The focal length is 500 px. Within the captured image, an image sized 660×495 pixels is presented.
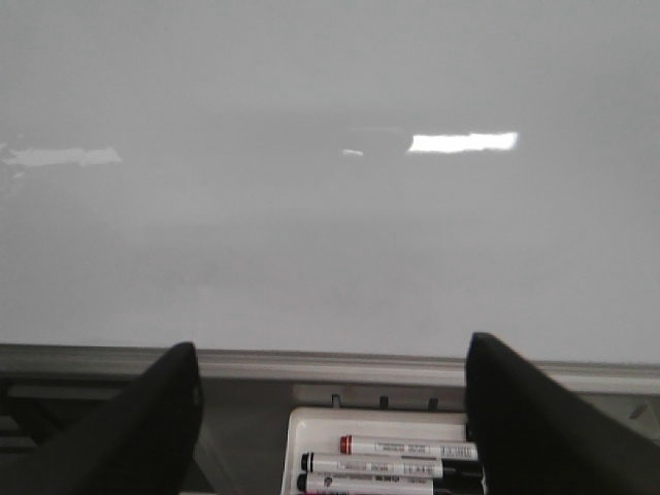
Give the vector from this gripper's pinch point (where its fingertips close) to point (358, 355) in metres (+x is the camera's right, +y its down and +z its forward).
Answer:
(0.014, 0.039, 0.186)

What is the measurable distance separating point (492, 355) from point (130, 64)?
0.838 feet

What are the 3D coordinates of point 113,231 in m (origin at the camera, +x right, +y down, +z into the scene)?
(-0.131, -0.003, 0.301)

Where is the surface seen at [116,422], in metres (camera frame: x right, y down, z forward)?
(-0.034, 0.029, 0.080)

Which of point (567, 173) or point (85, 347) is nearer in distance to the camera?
point (567, 173)

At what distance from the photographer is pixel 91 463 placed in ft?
0.23

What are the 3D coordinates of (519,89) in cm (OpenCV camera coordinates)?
(9.5, -7.6, 26.1)

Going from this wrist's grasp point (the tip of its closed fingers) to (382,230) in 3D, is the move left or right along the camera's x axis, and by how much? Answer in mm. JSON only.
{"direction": "right", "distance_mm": 26}

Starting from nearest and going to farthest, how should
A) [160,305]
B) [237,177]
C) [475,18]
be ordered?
[475,18] → [237,177] → [160,305]

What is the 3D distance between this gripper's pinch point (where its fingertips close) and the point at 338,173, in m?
0.18

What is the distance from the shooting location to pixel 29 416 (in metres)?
0.47

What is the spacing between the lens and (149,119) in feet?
0.93

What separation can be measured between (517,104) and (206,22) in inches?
6.62

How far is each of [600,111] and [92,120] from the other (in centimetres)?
27.4

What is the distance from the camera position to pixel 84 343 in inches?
12.59

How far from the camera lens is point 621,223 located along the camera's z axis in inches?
10.73

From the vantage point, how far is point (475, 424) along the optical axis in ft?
0.37

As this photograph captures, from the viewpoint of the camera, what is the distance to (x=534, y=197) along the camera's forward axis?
27.3 centimetres

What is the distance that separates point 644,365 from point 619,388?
1.9 cm

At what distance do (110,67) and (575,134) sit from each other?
0.25m

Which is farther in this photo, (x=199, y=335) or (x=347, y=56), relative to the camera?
(x=199, y=335)

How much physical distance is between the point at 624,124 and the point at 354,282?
6.44 inches

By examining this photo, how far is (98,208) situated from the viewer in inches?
11.78

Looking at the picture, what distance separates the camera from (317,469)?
0.41 meters

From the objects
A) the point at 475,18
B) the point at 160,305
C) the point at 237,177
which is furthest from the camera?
the point at 160,305

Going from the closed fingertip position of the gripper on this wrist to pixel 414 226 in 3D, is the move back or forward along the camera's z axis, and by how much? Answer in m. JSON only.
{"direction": "forward", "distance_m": 0.166}
